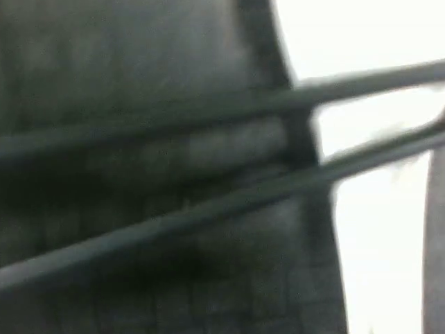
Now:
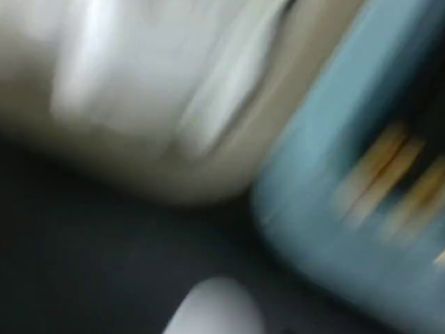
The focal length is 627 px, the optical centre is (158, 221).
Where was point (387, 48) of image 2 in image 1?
out of view
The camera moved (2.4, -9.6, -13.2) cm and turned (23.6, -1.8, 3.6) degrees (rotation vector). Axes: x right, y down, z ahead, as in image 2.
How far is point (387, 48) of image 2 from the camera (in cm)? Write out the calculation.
In image 1: out of view, so can't triangulate
Depth by eye: about 20.7 cm
